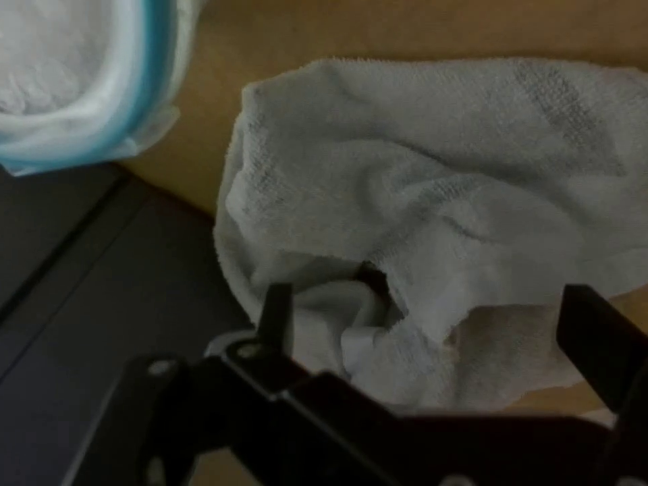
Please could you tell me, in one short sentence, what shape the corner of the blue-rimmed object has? Its visible corner is rounded.
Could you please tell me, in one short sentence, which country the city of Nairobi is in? Nairobi is in Kenya.
Let me know the depth of the spot at pixel (333, 294). Around 9.0 in.
Which has the lower depth value, the spot at pixel (504, 146) or the spot at pixel (160, 205)? The spot at pixel (504, 146) is nearer the lens.
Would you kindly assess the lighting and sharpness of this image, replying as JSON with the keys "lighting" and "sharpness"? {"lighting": "dim", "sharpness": "somewhat soft"}
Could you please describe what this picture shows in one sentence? A black gripper is positioned over a crumpled grey-white cloth on a brown surface, with part of a clear, blue-rimmed container at the upper left and a dark, lined surface at the lower left.
